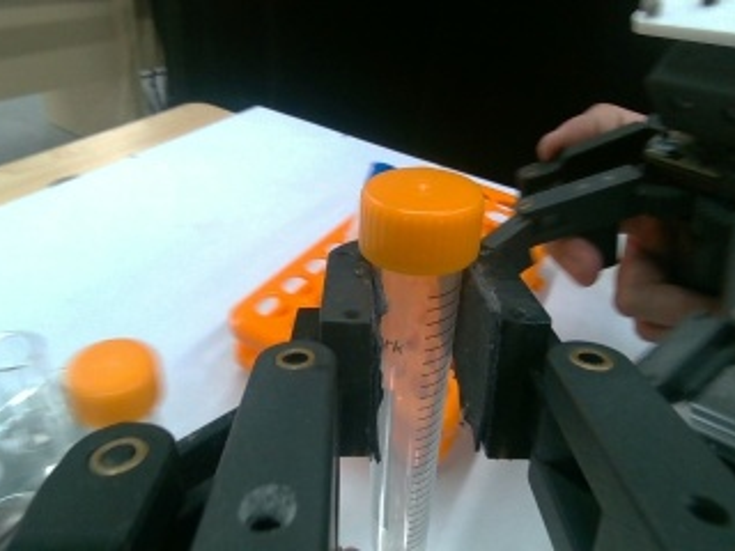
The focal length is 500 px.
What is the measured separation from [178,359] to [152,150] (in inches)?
11.32

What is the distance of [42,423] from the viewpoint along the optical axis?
15.9 centimetres

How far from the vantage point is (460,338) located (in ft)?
0.32

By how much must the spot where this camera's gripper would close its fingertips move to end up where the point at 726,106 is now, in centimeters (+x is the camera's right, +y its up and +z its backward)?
(11.2, 6.3, -5.4)

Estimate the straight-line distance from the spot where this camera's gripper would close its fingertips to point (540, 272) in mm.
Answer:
312

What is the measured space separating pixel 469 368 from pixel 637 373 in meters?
0.03

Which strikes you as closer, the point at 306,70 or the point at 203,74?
the point at 306,70

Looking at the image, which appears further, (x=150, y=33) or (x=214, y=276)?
(x=150, y=33)

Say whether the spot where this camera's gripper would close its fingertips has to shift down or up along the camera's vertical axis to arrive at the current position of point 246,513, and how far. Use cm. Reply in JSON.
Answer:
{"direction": "down", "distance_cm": 1.7}

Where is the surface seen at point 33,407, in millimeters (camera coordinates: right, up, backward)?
(-108, -43, -157)

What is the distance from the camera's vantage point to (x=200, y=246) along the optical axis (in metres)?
0.37

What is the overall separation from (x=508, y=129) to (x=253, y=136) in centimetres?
68.2

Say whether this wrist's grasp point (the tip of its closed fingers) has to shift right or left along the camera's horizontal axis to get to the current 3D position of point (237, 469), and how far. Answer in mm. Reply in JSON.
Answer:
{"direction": "left", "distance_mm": 23}

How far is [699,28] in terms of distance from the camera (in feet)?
0.53

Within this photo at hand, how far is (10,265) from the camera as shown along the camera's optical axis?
0.33 meters

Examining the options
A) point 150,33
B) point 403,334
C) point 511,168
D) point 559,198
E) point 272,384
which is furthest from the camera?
point 150,33

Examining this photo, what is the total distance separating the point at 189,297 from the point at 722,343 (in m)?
0.28

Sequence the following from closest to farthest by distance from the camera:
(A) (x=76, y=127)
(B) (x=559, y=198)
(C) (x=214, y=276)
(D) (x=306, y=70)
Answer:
1. (B) (x=559, y=198)
2. (C) (x=214, y=276)
3. (D) (x=306, y=70)
4. (A) (x=76, y=127)

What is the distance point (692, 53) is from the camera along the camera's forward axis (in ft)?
0.57

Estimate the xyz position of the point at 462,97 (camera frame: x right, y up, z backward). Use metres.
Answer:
(0.207, 0.387, -1.081)

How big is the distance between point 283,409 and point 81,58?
6.097ft

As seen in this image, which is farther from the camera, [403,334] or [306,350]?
[403,334]

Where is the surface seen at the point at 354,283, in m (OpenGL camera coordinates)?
(-0.002, -0.001, -0.090)

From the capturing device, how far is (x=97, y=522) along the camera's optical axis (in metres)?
0.05

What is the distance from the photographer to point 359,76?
120.2 centimetres

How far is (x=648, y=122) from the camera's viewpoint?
21.1 cm

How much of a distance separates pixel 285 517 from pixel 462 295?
0.189 feet
